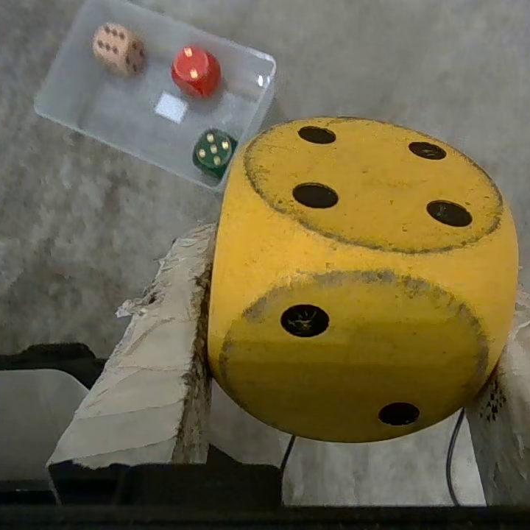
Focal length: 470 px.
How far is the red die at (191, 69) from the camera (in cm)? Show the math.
Real span ~ 6.2 cm
Endpoints: (174, 61), (218, 83)
Span in the image = sqrt((218 - 174)**2 + (83 - 61)**2) = 49 px
Distance from the camera = focal length * real span / span in the image = 470 * 6.2 / 49 = 59.5 cm
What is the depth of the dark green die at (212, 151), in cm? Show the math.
Real span ~ 5.6 cm
Endpoints: (203, 171), (223, 132)
Span in the image = sqrt((223 - 203)**2 + (171 - 132)**2) = 44 px
Distance from the camera = focal length * real span / span in the image = 470 * 5.6 / 44 = 59.8 cm
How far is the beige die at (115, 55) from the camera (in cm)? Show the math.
Real span ~ 5.9 cm
Endpoints: (107, 69), (130, 32)
Span in the image = sqrt((130 - 107)**2 + (69 - 32)**2) = 44 px
Distance from the camera = focal length * real span / span in the image = 470 * 5.9 / 44 = 63.0 cm
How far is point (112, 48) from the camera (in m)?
0.63
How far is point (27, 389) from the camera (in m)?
0.39
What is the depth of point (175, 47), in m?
0.64
